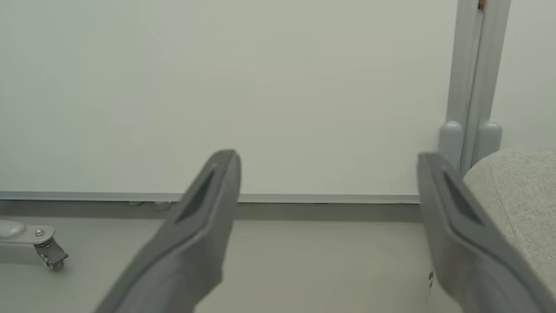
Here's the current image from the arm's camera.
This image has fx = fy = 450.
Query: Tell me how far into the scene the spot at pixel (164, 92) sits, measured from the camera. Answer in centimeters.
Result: I'd estimate 81.2 centimeters.
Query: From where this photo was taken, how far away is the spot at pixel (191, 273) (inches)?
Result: About 3.5 inches from the camera.
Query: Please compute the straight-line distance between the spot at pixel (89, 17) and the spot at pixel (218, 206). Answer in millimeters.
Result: About 773 millimeters.
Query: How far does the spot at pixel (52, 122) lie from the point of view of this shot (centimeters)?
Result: It's 87.5 centimeters away.
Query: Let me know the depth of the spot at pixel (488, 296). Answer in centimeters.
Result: It's about 7.0 centimeters away.
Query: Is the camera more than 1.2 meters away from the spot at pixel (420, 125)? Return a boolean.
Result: false
